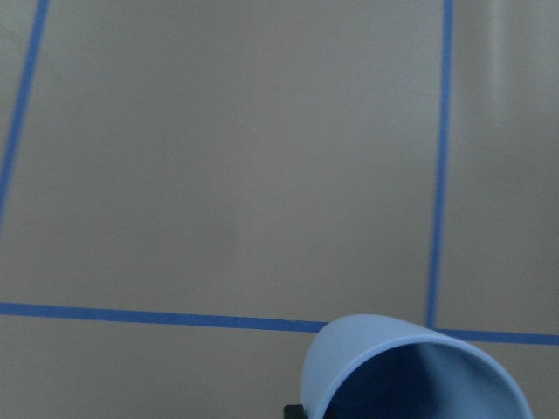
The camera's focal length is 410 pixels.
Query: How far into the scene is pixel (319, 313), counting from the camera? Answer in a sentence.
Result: I'd say 14.8 in.
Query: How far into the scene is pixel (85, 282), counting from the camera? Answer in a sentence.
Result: I'd say 14.1 in.
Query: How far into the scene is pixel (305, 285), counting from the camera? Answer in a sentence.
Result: I'd say 14.8 in.
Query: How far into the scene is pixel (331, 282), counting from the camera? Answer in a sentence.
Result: I'd say 14.9 in.
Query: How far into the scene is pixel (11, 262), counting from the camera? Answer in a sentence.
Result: I'd say 13.9 in.
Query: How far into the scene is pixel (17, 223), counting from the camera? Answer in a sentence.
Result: I'd say 14.1 in.
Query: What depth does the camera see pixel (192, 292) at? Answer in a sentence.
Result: That's 14.4 in.
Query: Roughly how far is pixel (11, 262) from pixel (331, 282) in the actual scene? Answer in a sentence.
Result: It comes to 11.2 in.
